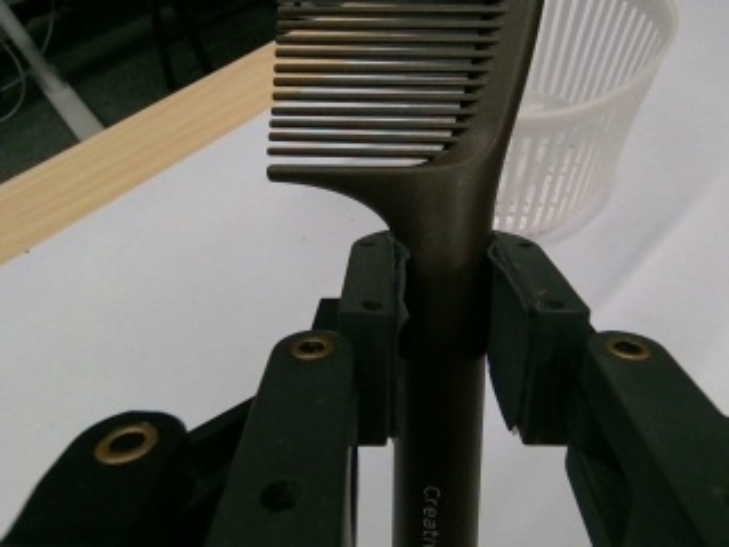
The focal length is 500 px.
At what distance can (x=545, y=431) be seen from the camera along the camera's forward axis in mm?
81

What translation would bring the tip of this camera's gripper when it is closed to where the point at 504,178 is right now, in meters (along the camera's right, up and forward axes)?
(0.045, 0.046, 0.113)

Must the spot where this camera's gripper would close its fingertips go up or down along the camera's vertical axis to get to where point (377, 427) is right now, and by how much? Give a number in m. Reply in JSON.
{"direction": "down", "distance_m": 0.023}

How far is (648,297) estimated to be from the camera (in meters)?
0.243

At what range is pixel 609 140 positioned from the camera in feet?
0.717

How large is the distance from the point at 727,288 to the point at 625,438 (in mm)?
242

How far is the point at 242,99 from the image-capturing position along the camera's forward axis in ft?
1.312

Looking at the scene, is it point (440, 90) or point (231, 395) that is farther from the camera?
point (231, 395)

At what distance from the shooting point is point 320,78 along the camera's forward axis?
101 millimetres

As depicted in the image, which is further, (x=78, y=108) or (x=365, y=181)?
(x=78, y=108)

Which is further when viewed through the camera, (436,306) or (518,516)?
(518,516)

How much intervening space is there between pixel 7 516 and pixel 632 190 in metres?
0.351

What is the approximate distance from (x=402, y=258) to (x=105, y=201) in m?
0.315

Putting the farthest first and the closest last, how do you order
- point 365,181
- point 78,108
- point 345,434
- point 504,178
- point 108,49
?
point 108,49, point 78,108, point 504,178, point 365,181, point 345,434

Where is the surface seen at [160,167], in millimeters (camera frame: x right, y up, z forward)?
(-144, 75, 365)

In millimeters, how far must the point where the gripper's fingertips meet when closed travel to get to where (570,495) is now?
141

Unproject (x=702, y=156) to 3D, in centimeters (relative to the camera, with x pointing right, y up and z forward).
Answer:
(21.4, 7.4, 29.3)

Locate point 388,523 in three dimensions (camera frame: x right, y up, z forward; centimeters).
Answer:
(1.0, -10.1, 20.0)

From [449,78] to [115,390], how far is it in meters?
0.223

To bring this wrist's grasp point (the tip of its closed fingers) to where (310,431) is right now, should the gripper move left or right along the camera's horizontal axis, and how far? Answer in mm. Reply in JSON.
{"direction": "left", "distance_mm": 26}

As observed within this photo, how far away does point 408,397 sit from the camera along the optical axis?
10.0 centimetres

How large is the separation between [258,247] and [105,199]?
0.452 feet

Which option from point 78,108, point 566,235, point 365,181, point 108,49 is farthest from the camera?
point 108,49

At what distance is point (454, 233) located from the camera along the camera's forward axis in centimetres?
9.7

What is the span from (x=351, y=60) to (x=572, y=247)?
0.671 ft

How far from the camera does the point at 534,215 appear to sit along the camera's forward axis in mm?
244

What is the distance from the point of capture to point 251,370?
24.5cm
